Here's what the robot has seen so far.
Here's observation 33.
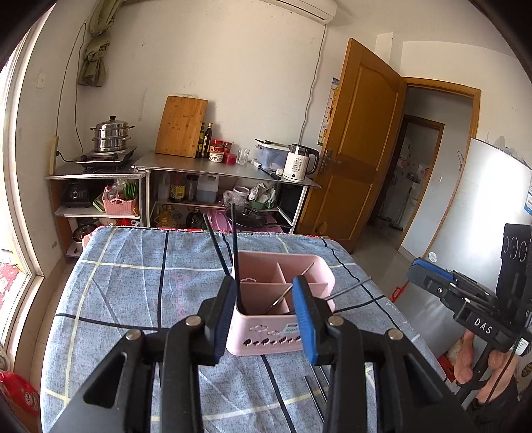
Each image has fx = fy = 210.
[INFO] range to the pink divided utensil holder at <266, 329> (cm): 25.9
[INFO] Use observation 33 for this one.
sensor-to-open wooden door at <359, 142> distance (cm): 141.3
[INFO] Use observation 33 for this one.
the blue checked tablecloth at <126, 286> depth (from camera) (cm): 32.9
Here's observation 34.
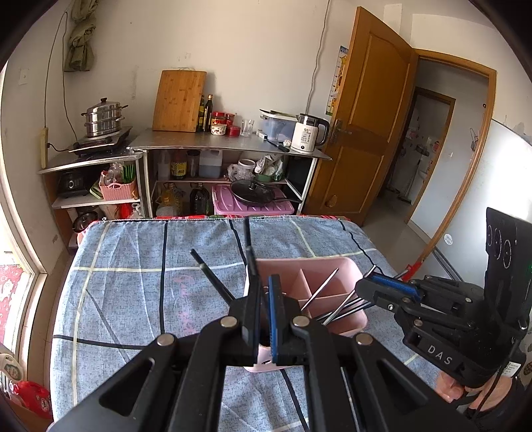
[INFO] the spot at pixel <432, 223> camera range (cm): 209.0
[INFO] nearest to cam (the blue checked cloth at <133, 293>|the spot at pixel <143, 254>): blue checked cloth at <133, 293>
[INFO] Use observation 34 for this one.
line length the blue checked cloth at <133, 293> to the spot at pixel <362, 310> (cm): 36.1
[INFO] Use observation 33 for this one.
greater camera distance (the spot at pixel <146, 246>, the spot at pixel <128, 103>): spot at pixel <128, 103>
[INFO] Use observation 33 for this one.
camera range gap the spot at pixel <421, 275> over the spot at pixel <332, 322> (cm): 7.2
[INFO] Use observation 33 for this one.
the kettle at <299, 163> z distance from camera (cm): 124.9
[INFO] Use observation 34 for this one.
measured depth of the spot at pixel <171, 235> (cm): 42.6
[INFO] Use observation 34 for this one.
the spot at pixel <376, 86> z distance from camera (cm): 106.3
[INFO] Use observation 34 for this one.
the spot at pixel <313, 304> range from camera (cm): 22.5
